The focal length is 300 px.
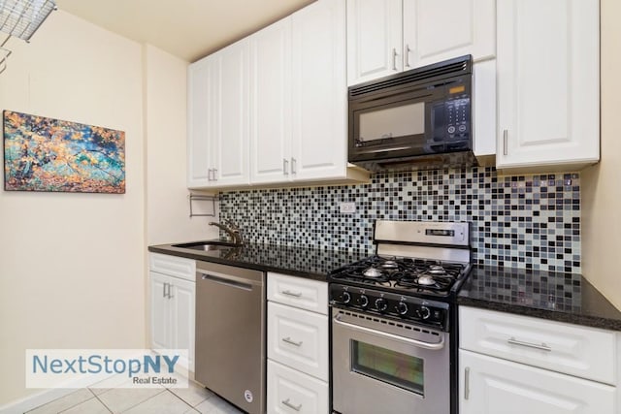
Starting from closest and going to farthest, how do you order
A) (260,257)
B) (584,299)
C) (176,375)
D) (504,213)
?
(584,299) < (504,213) < (260,257) < (176,375)

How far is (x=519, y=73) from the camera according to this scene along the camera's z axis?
48.4 inches

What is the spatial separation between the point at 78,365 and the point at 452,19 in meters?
3.04

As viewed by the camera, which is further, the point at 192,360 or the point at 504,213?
the point at 192,360

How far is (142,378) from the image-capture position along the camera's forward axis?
7.13ft

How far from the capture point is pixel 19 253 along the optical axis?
5.88 ft

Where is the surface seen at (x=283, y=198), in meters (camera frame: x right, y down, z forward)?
(-0.22, -0.07, 2.39)

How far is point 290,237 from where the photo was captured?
2.35 meters

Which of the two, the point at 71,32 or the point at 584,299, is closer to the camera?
the point at 584,299

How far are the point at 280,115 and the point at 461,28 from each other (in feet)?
3.64

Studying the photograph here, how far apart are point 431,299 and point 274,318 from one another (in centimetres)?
84

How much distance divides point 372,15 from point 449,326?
1.55m

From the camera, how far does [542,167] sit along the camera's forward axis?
127cm

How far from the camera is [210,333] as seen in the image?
188 cm

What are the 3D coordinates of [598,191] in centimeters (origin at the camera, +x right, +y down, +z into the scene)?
(111, -6, 115)

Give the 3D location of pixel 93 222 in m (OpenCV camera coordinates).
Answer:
(-1.53, 0.11, 2.09)

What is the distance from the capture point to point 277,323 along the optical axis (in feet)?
5.15

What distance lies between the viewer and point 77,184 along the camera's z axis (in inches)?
78.5

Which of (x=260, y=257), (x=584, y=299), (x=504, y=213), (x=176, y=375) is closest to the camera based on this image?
(x=584, y=299)

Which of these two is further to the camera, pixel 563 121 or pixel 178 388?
pixel 178 388

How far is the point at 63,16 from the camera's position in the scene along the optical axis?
77.0 inches

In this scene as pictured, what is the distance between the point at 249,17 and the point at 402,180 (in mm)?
1515

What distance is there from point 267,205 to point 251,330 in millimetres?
1101
